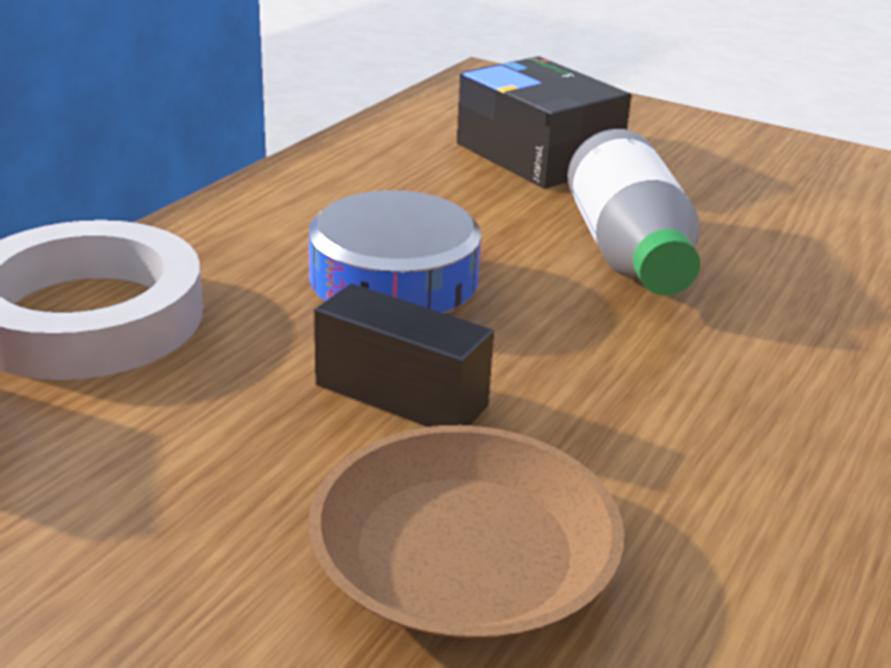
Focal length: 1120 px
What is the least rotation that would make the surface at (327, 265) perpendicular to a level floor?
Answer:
0°.
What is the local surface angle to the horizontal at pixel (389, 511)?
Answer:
0°.
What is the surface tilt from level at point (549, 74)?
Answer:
0°.
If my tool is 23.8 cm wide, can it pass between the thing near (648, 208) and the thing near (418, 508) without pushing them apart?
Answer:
No.
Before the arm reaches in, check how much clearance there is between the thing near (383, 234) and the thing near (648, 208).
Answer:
6.2 cm.
